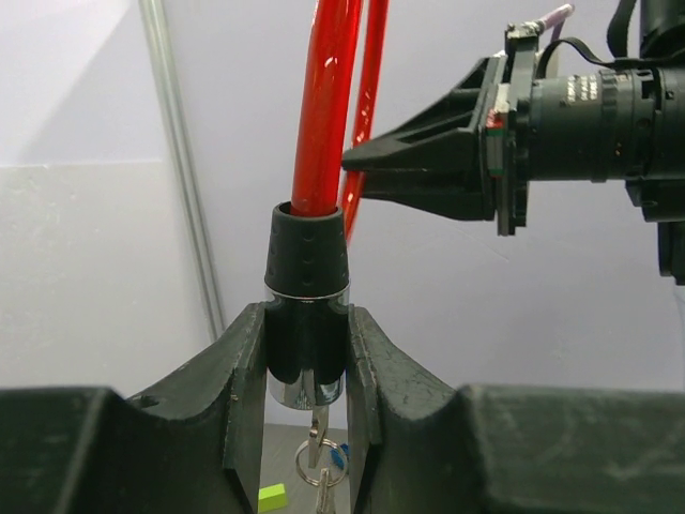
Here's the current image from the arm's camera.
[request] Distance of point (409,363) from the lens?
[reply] 96 millimetres.
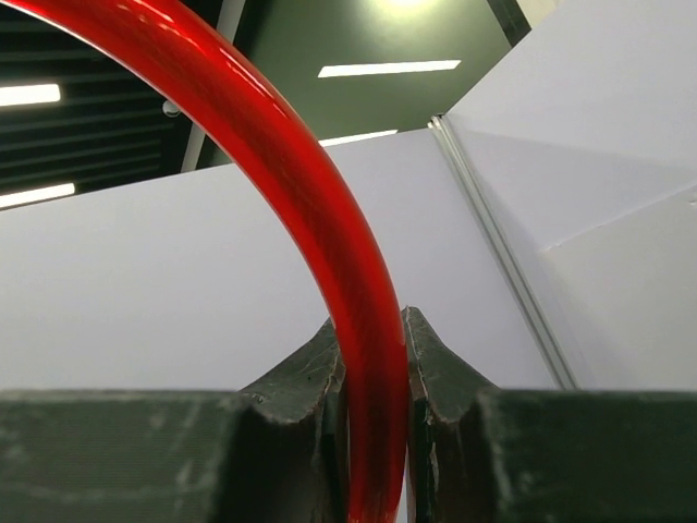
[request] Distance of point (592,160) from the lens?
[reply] 740 millimetres.
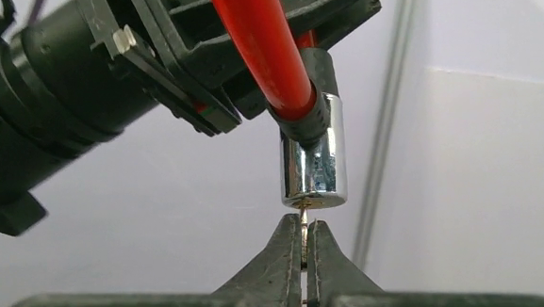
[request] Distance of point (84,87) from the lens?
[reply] 178 millimetres.
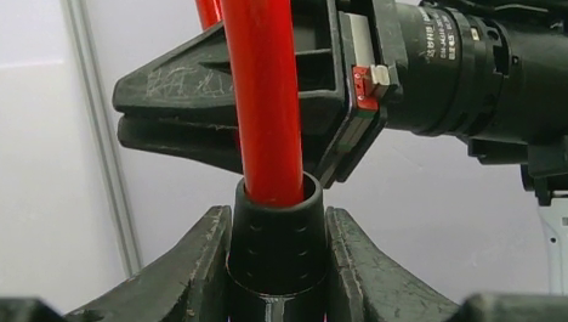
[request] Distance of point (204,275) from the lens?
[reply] 94 millimetres.
